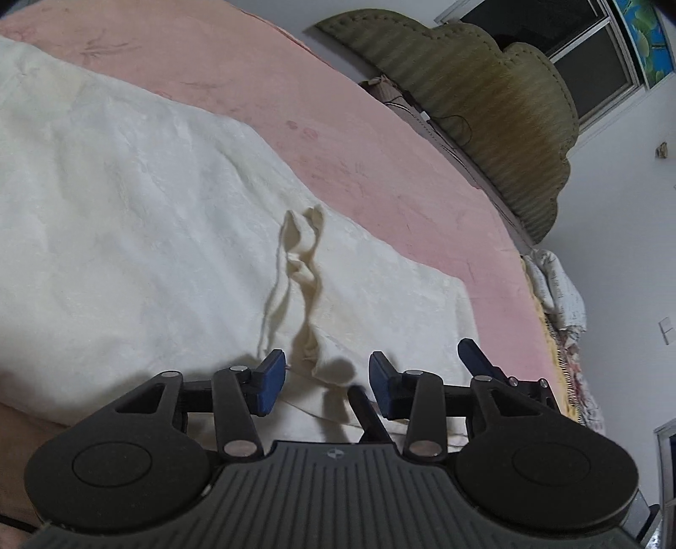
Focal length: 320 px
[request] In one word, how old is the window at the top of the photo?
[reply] Unknown
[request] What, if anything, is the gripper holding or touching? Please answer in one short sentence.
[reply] The gripper is not clearly holding anything, although its open fingers are positioned at the cream-coloured fabric.
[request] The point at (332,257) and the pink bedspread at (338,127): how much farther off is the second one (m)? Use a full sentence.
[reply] The difference in camera distance, the pink bedspread at (338,127) minus the point at (332,257), is 0.21 metres.
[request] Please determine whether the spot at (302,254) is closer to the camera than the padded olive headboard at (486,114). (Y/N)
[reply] Y.
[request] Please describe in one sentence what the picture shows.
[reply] The picture shows a black gripper with open fingers in front of cream-coloured fabric laid on a bed with a pink bedspread and a padded olive headboard.
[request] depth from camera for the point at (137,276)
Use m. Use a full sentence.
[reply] The distance from the camera to the point at (137,276) is 0.14 metres.
